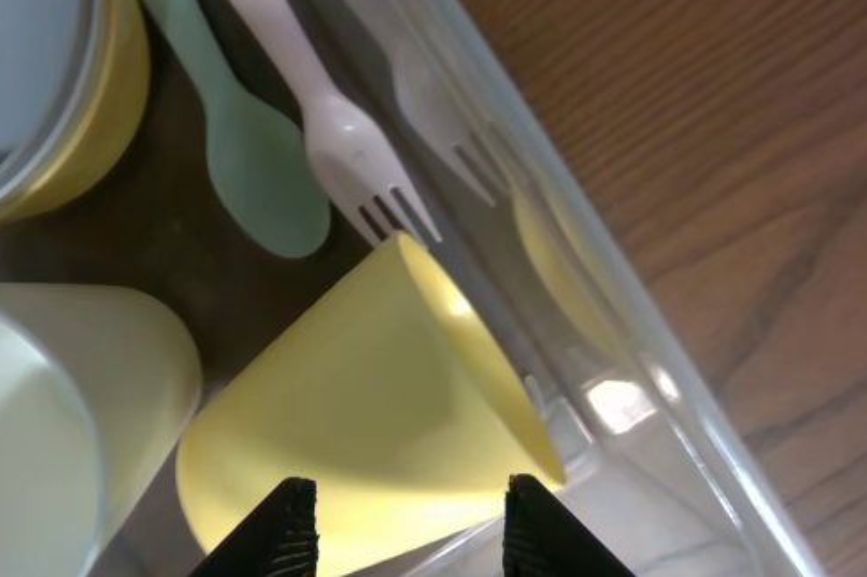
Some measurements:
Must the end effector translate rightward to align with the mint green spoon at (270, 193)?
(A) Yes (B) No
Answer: B
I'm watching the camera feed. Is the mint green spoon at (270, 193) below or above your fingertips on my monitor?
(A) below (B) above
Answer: B
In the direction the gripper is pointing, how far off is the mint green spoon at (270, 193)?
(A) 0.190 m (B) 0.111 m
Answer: B
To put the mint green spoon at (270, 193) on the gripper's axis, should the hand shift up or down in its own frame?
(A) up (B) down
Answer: A
